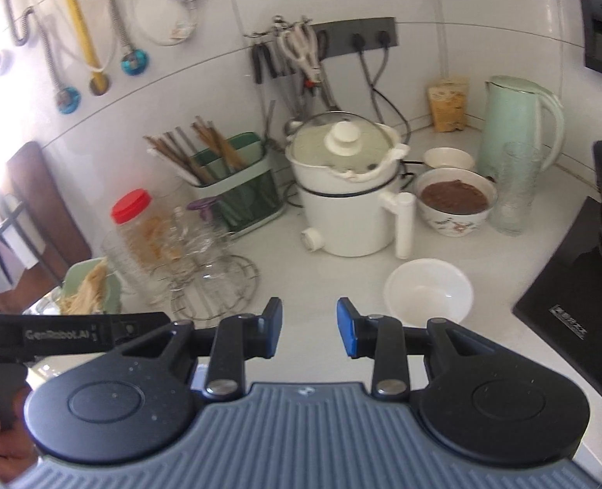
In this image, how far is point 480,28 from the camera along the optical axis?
51.8 cm

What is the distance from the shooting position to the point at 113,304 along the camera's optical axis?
383mm

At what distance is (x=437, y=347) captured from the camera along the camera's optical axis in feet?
0.238

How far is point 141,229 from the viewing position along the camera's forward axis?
47.4 cm

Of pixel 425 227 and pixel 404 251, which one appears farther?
pixel 425 227

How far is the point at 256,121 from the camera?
58.1 cm

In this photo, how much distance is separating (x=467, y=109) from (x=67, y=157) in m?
1.106

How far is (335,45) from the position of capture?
55.0 centimetres

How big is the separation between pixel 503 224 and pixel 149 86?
0.717m

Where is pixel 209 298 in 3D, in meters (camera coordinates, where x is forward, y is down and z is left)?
(0.479, 0.095, 0.161)

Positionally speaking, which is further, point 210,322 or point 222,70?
point 222,70

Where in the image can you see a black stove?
[567,298]

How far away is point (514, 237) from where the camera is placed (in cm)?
41.7

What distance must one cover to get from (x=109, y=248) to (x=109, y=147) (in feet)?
0.734

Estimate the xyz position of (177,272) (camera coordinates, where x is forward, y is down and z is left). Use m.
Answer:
(0.465, 0.049, 0.214)

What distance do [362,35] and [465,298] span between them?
632 mm

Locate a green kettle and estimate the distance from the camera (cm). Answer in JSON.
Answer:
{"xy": [517, 123], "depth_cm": 40.3}

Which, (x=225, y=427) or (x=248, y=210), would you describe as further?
(x=248, y=210)

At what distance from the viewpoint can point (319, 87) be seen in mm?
489
